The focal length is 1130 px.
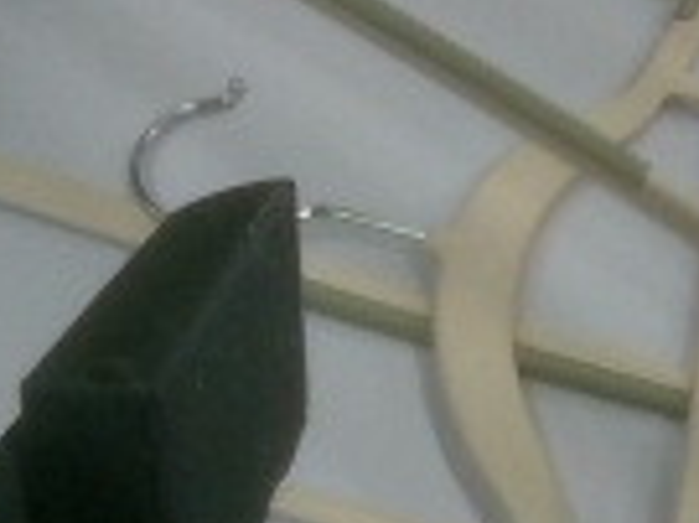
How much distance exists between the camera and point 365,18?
325mm

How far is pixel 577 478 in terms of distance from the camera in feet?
0.830

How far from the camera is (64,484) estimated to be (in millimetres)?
73

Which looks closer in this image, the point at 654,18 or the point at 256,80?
the point at 256,80

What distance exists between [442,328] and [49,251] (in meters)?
0.094

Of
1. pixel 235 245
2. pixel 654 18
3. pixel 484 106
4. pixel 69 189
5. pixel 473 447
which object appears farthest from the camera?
pixel 654 18

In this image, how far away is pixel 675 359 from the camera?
0.271 meters

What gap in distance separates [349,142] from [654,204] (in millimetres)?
83

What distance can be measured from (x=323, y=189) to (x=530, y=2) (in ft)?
0.312

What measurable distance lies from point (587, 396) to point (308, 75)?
4.64 inches

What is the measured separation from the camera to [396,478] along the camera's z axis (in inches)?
9.94

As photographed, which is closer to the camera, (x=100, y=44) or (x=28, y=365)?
(x=28, y=365)

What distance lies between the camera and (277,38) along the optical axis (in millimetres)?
320

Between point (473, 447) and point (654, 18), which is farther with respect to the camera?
point (654, 18)

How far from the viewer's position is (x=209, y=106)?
12.02 inches

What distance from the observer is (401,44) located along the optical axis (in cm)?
32.0

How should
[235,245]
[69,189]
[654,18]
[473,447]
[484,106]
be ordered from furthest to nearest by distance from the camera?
[654,18] > [484,106] > [69,189] > [473,447] > [235,245]

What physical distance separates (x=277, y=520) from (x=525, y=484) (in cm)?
5.4

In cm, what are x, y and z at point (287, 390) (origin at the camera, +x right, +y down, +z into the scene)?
(-0.5, 1.1, 9.7)

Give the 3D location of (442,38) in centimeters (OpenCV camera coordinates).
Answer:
(2.7, -6.4, 32.2)

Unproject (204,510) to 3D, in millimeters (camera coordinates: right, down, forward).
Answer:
(-9, 16, 79)

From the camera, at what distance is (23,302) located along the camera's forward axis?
0.891ft
